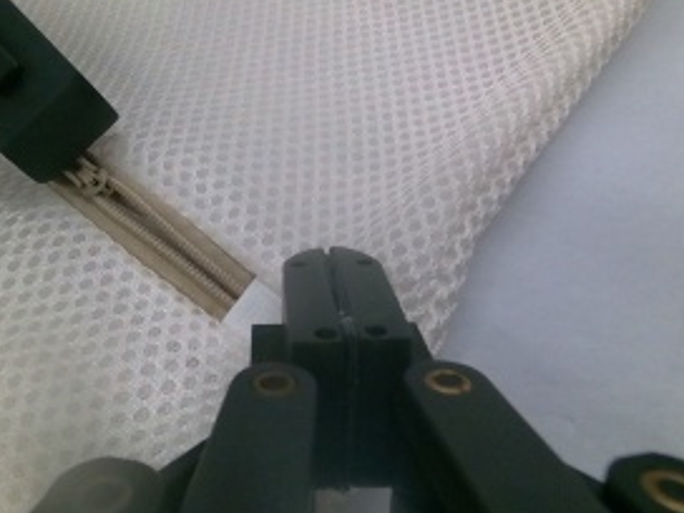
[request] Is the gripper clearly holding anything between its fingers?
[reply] No, the fingers look closed and empty
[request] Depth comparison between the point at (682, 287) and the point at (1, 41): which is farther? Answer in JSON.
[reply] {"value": "point at (682, 287)"}
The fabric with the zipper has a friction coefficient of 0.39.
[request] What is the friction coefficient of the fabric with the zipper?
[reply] The fabric's friction coefficient is 0.39.
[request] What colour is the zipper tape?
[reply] Beige or light brown
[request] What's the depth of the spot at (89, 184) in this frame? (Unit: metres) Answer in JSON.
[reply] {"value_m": 0.10}
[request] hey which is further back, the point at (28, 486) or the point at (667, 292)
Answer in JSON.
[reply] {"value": "point at (667, 292)"}
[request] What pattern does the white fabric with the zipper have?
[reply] Small holes, like a honeycomb
